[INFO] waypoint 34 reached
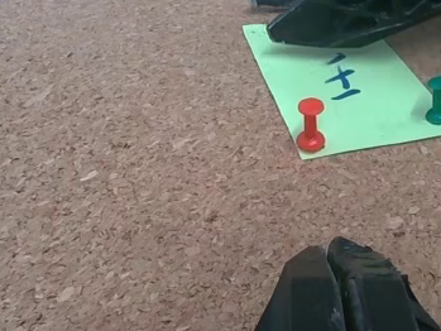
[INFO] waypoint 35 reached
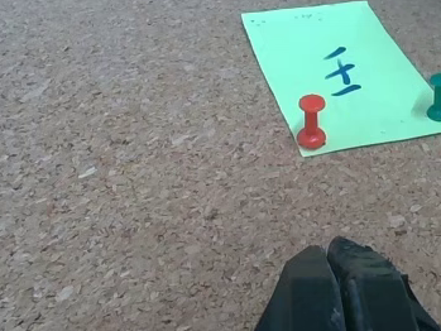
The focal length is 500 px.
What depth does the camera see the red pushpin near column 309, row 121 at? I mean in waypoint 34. about 13.2 cm
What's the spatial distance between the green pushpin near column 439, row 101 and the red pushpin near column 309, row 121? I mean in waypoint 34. about 4.2 cm
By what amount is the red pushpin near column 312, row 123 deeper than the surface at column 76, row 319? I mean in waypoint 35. about 3.0 cm
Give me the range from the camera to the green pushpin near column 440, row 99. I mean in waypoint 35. about 14.3 cm
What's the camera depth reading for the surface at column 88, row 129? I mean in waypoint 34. about 15.0 cm
